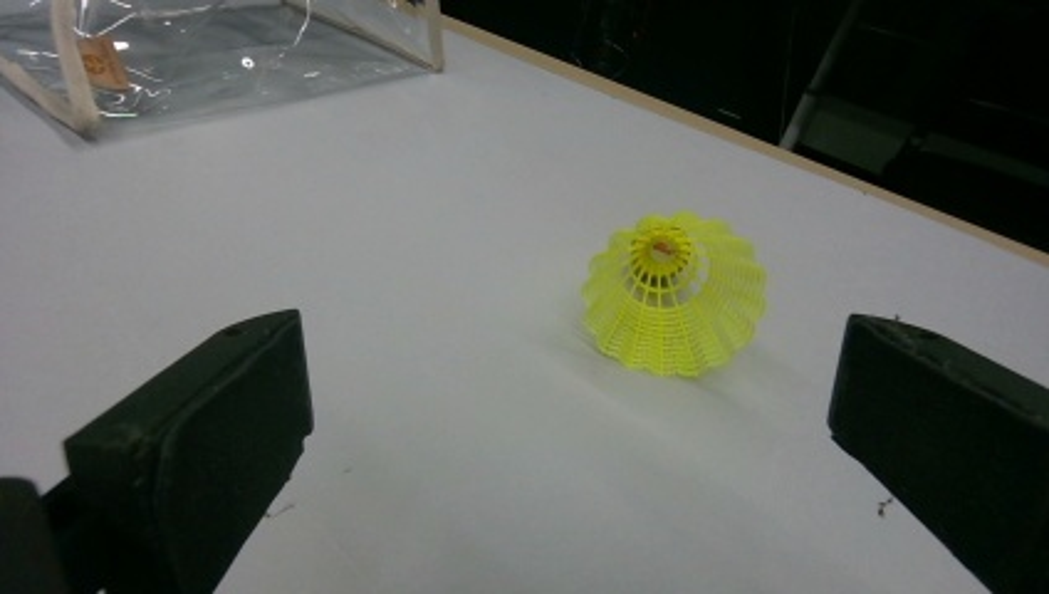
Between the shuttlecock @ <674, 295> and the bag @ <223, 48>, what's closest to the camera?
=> The shuttlecock is closer to the camera.
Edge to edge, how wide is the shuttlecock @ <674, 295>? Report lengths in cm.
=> About 6.4 centimeters, judging by the image.
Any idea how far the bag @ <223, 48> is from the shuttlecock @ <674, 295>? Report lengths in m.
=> 0.376 meters
